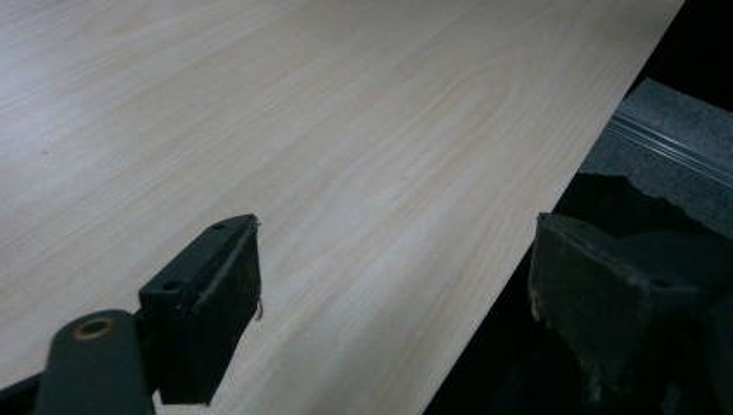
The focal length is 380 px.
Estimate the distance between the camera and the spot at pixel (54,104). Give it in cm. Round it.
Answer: 18cm
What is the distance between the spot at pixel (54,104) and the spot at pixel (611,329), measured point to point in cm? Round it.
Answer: 23cm
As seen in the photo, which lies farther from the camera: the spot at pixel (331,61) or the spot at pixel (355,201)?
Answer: the spot at pixel (331,61)
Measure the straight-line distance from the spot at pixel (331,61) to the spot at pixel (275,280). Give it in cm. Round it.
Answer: 13cm
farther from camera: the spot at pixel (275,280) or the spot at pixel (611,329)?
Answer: the spot at pixel (275,280)
